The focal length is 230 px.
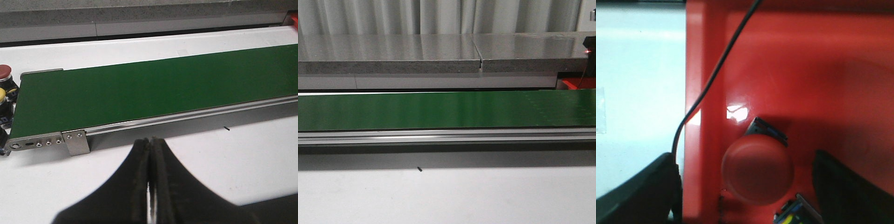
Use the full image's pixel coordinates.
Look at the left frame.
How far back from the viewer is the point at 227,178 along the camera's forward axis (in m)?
0.384

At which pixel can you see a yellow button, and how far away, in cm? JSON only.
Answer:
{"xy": [2, 94], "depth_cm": 39.4}

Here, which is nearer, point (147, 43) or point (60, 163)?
point (60, 163)

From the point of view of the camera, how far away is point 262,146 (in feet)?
1.405

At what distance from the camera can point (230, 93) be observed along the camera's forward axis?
422 mm

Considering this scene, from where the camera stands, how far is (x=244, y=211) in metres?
0.062

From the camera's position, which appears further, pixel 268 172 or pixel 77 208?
pixel 268 172

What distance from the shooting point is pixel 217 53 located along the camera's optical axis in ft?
1.665

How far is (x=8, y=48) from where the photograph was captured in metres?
0.596

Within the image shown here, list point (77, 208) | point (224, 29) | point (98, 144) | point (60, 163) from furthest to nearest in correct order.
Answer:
point (224, 29)
point (98, 144)
point (60, 163)
point (77, 208)

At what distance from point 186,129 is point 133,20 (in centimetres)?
34.4

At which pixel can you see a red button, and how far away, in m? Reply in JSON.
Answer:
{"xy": [5, 71], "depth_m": 0.435}

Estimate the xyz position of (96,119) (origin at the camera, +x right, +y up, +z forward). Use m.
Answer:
(-0.086, -0.029, 0.371)

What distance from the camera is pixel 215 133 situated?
44.4 centimetres

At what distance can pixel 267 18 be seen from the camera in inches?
27.79

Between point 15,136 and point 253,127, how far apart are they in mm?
422

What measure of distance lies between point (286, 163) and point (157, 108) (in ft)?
0.815

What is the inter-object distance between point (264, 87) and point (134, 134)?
26.3 cm

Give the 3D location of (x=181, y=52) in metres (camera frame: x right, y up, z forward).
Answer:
(0.088, 0.132, 0.620)
